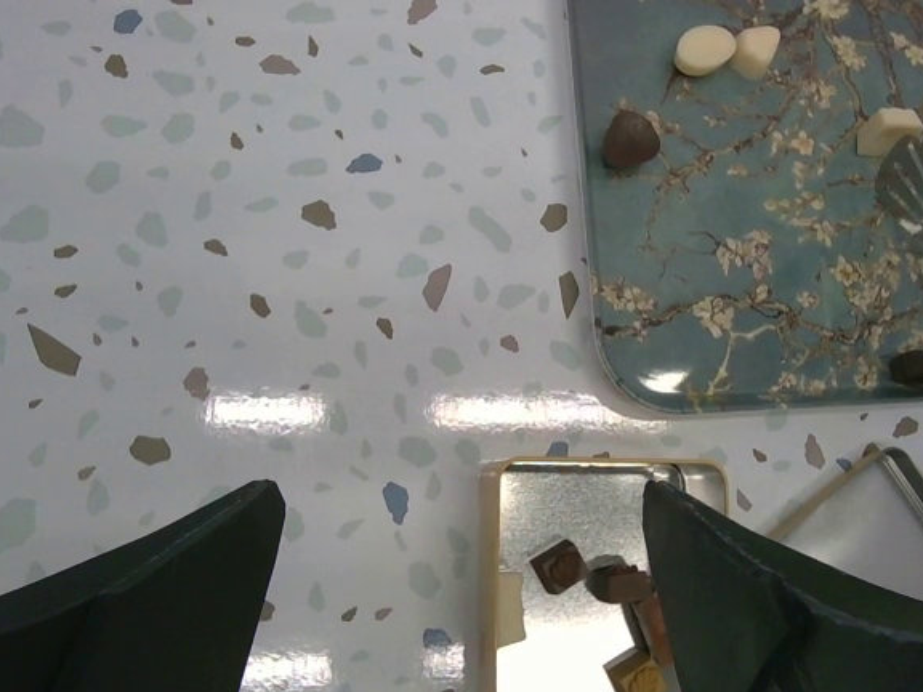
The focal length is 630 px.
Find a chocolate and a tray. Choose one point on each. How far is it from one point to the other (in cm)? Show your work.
Chocolate: pixel (632, 143), depth ≈ 34.2 cm
Tray: pixel (757, 287), depth ≈ 36.6 cm
Gap across the image ≈ 10.9 cm
Depth gap = 36.6 − 34.2 = 2.4 cm
Total distance = √(gap across the image² + depth gap²) = √(10.9² + 2.4²) = 11.2 cm
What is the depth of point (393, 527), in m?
0.32
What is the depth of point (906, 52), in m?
0.41
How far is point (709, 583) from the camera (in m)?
0.10
